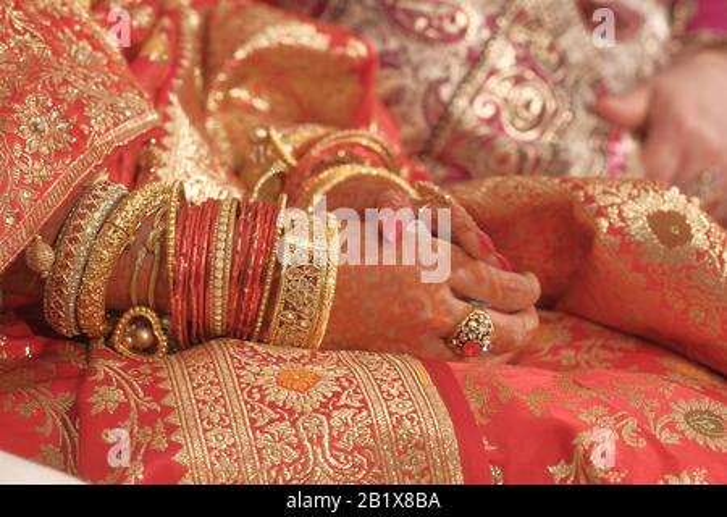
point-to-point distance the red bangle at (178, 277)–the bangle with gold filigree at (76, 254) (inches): 1.7
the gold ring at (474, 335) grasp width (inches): 0.8
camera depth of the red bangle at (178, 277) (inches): 23.4
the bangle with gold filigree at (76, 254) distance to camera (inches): 23.3
